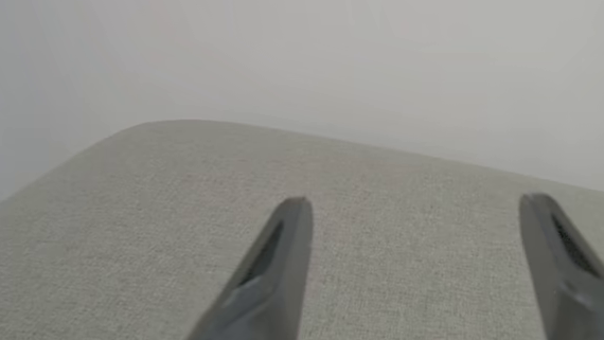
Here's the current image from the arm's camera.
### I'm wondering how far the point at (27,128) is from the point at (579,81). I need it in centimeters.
78.5 centimeters

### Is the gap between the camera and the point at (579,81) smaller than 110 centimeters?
Yes

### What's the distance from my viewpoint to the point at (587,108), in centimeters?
61.1 centimeters

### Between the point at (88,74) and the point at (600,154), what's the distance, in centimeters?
70.4 centimeters

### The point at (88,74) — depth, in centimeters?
78.0 centimeters

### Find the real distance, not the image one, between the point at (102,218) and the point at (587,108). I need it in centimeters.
55.1 centimeters

